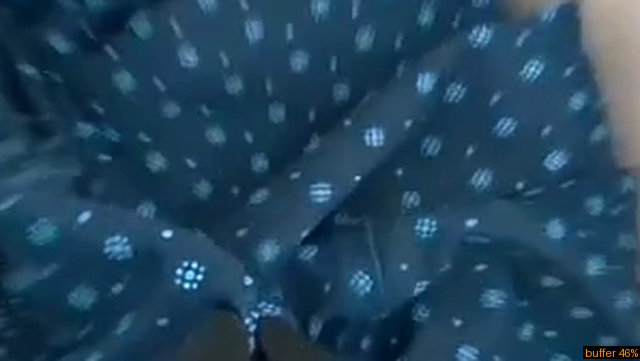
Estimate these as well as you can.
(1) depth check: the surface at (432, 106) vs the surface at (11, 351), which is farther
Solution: surface at (432, 106)
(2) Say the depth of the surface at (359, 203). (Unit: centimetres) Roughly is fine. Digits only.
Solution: 19
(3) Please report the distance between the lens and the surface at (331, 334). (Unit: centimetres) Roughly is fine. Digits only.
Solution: 18
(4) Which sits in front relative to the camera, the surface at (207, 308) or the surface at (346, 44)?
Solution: surface at (207, 308)
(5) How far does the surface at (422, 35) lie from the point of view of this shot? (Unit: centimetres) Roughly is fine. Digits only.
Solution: 21
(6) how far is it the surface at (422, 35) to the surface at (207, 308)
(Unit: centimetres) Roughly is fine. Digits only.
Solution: 10
